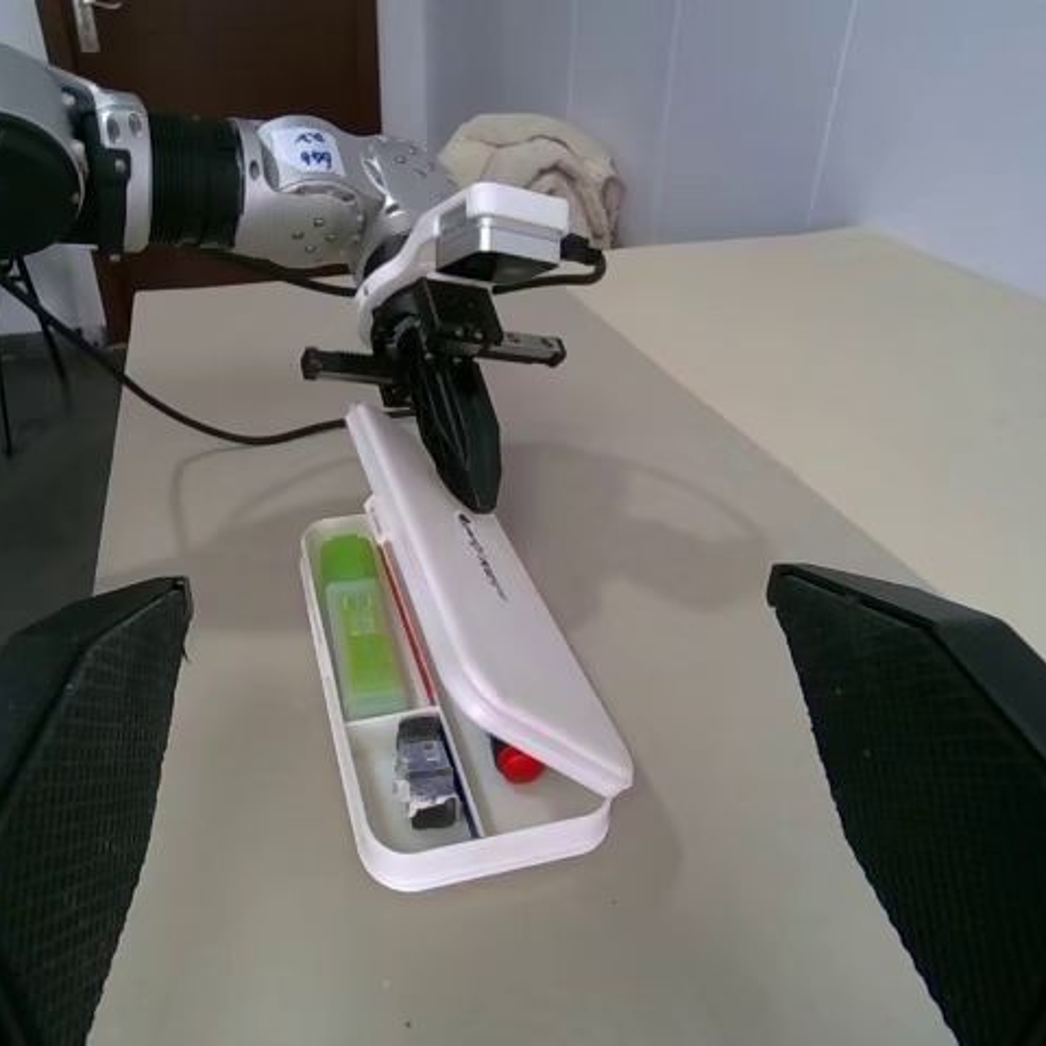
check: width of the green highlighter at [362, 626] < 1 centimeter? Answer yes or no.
no
